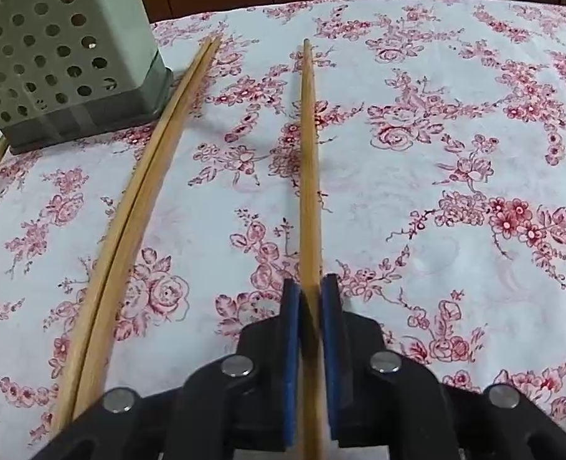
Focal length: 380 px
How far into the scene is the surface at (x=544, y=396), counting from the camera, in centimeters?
9.5 cm
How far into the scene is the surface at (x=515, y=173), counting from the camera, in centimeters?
14.8 cm
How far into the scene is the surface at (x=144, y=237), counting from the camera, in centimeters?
16.0 cm
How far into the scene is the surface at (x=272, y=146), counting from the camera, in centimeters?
18.1 cm
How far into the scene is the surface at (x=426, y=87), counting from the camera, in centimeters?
19.2 cm
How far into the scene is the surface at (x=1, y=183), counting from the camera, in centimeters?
20.6 cm
